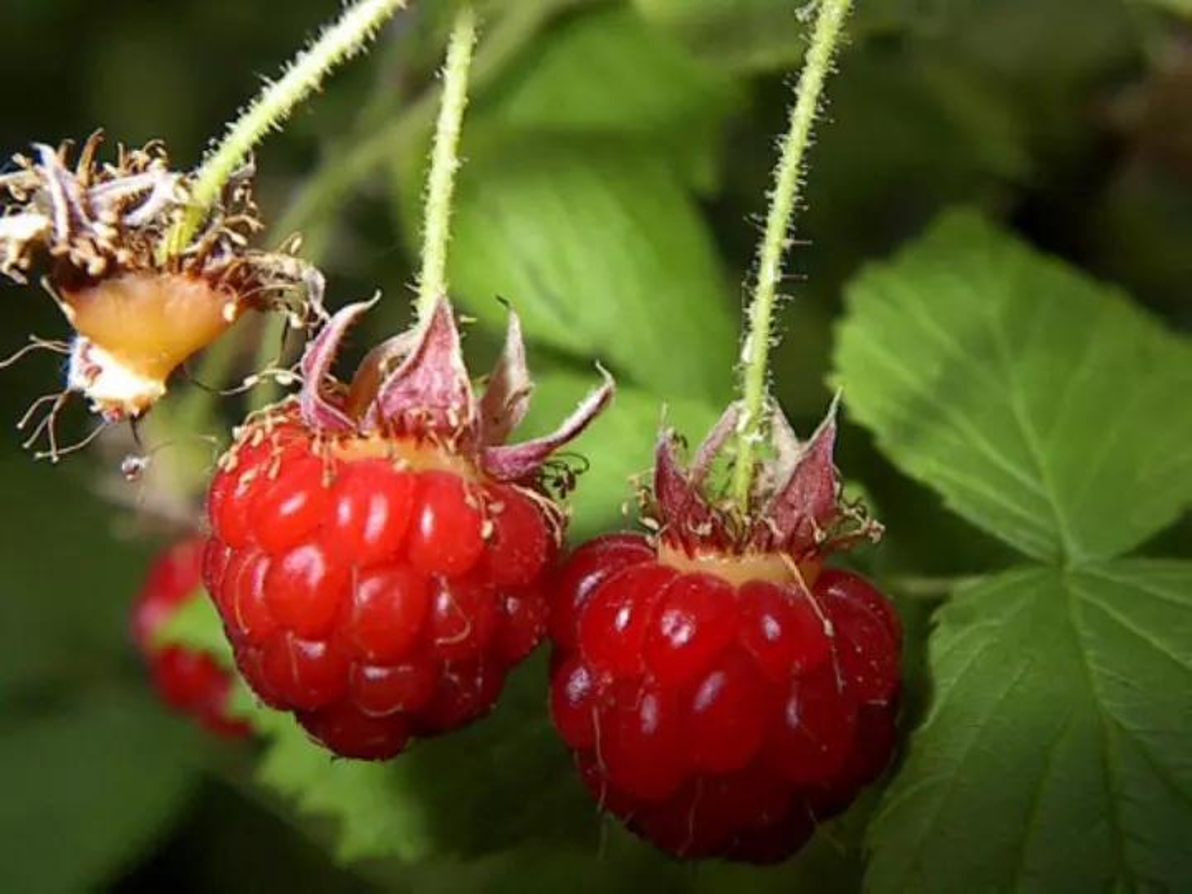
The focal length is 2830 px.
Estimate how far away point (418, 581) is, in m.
0.116
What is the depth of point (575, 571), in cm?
12.2
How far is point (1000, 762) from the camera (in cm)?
12.4
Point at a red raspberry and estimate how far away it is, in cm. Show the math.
Position in the image: (388, 540)
Opposite edges: (331, 749), (447, 305)
Size in the image = √((447 − 331)² + (749 − 305)²) = 459 px
Real size ≈ 1.9 cm
Distance = focal length × real size / size in the image = 2830 × 1.9 / 459 = 11.7 cm
